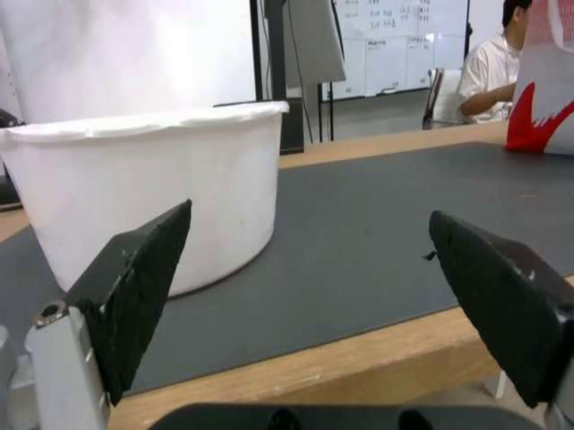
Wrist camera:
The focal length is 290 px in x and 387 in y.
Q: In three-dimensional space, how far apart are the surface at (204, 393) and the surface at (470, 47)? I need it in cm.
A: 367 centimeters.
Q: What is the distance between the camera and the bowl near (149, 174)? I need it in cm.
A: 19 centimeters.
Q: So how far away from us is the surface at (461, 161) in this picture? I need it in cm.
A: 51 centimeters.
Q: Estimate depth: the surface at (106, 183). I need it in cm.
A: 18 centimeters.
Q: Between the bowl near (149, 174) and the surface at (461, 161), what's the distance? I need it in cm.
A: 51 centimeters.
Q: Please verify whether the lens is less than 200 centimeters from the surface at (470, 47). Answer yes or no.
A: No.
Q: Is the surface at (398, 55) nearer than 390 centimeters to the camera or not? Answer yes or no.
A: Yes.
